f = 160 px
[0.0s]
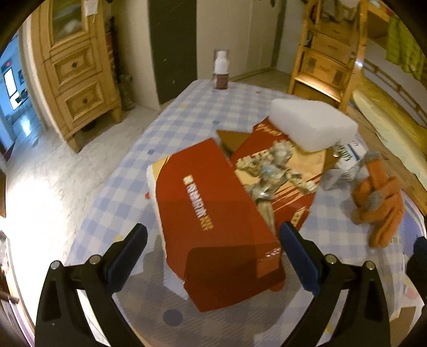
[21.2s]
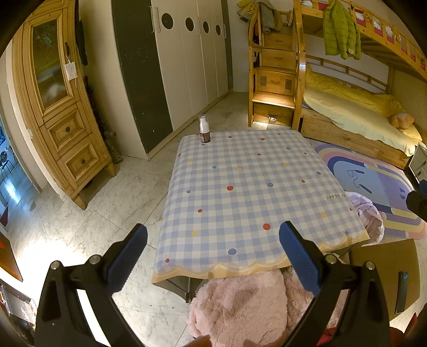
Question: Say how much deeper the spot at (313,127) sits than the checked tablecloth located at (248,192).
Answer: 34.2 in.

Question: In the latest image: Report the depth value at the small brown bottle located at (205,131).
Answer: 20.4 in.

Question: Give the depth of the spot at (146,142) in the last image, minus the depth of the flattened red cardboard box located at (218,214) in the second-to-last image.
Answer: 41.6 in.

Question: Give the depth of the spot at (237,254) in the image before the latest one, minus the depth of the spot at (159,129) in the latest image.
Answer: -46.4 in.

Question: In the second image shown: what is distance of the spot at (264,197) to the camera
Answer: 14.0 in.

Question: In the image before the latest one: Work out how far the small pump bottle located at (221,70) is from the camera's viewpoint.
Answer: 11.1 in.

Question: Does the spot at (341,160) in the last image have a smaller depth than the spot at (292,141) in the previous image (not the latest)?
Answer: Nope.

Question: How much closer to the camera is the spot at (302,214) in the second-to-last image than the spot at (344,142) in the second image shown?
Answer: 40.8 in.

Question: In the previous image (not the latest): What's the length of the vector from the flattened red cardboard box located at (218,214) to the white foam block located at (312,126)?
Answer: 4.3 in.

